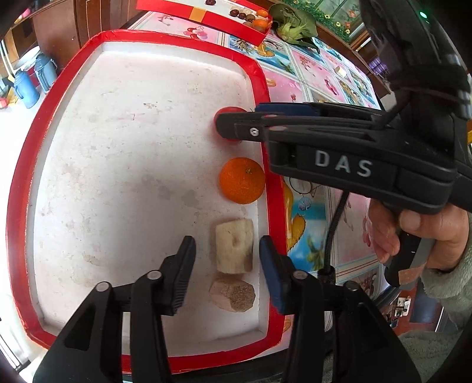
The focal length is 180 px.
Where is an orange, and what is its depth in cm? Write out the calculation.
Position in the image: (241, 176)
Edges: (242, 157), (242, 204)
Span in pixels = 204 - 157 = 47 px
Actual span: about 3.5 cm
Depth = focal length * actual span / span in pixels = 180 * 3.5 / 47 = 13.4 cm
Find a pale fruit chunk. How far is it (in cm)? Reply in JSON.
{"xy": [235, 236], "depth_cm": 11.6}
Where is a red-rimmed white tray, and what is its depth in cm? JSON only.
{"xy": [123, 154], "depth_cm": 12.1}
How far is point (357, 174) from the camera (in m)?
0.05
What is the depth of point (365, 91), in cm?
42.0
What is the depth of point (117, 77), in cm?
13.1
